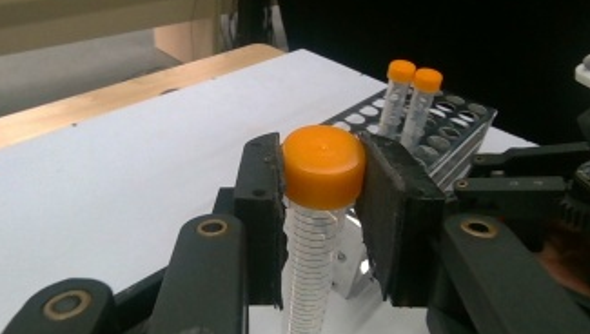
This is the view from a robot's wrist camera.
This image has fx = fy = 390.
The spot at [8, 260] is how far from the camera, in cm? 28.0
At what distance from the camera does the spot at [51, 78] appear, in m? 1.846
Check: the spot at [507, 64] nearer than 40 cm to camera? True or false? false
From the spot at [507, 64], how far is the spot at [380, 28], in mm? 403
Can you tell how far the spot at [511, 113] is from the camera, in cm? 105.8
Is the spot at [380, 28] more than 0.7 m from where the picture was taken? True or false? true
